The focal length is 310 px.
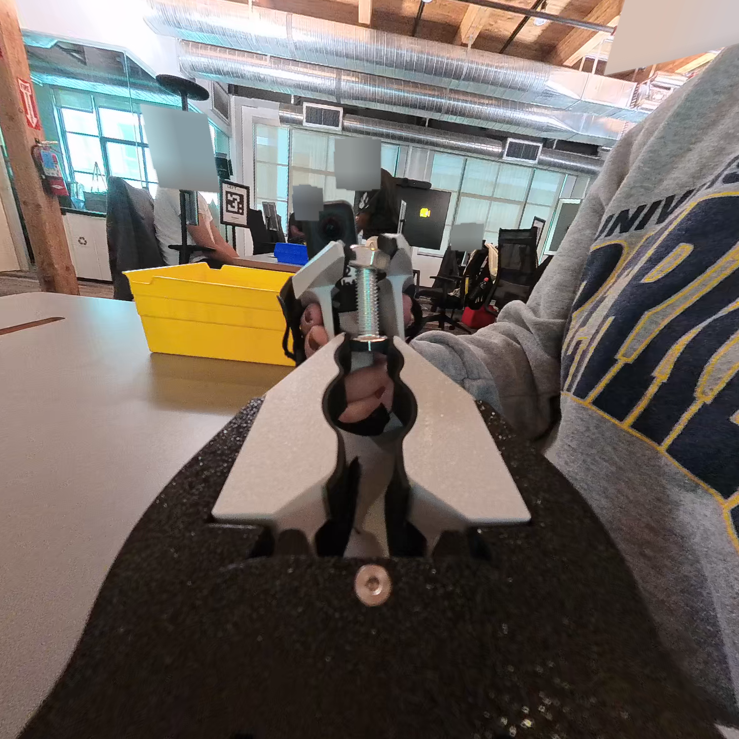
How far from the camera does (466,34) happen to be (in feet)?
11.710

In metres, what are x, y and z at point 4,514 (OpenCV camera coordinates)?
(-0.210, 0.083, 0.178)

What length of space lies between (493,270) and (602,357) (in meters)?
3.218

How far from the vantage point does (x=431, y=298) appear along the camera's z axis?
377.5 cm

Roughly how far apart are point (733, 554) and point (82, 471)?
364 mm

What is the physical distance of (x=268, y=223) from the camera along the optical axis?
3.654m

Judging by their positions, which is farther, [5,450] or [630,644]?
[5,450]

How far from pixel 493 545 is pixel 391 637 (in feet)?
0.083

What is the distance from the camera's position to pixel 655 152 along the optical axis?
0.236 m

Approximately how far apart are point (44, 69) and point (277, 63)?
9.604ft

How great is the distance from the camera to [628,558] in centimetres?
17.5

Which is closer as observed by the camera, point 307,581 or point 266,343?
point 307,581

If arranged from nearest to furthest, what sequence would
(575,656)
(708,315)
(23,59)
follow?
(575,656) < (708,315) < (23,59)

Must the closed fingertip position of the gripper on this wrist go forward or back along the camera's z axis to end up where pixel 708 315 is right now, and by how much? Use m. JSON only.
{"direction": "forward", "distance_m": 0.020}

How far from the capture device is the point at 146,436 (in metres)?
0.257

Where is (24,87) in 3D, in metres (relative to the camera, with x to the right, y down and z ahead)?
(-2.613, -2.138, 2.348)

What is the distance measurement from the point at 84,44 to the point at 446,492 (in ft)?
18.521

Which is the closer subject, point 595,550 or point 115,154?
point 595,550

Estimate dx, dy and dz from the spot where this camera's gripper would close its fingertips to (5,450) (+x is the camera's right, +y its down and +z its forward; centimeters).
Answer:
(-26.1, 7.5, 7.1)

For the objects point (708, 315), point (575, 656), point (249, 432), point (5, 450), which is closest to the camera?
point (575, 656)

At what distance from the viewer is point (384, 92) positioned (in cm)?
421.7

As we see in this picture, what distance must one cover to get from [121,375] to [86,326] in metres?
0.215

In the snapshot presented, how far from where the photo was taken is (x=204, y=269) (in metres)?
0.542

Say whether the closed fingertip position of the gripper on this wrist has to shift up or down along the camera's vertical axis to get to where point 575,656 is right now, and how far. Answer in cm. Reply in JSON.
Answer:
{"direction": "down", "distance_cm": 5.6}

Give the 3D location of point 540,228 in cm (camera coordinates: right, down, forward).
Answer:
(144.2, -118.6, 261.3)

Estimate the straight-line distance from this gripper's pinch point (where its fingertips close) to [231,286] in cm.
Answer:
28.8

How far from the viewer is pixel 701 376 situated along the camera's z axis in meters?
0.166
